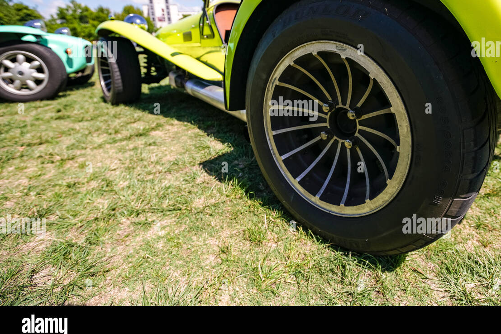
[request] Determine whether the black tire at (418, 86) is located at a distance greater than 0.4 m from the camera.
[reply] Yep
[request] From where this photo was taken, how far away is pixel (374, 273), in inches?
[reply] Maybe 33.3 in.
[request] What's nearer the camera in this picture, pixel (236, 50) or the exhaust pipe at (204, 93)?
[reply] That's pixel (236, 50).
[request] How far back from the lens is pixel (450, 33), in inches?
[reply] About 28.8 in from the camera.
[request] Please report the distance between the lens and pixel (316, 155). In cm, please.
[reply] Approximately 106.9 cm.
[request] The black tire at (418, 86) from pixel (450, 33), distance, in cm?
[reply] Looks like 14.6 cm.
